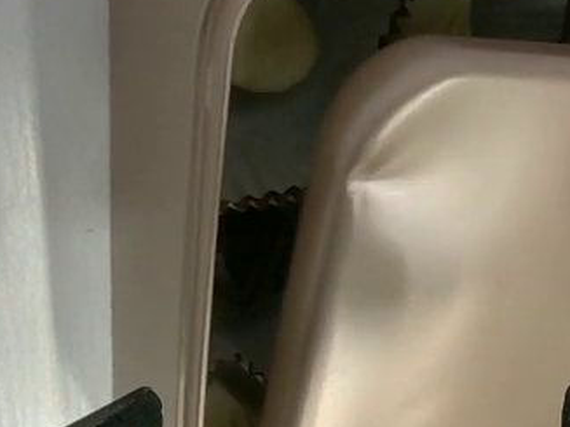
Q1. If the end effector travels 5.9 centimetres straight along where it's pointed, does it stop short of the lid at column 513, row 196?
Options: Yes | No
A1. No

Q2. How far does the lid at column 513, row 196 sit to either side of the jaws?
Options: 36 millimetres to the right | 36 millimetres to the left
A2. 36 millimetres to the right

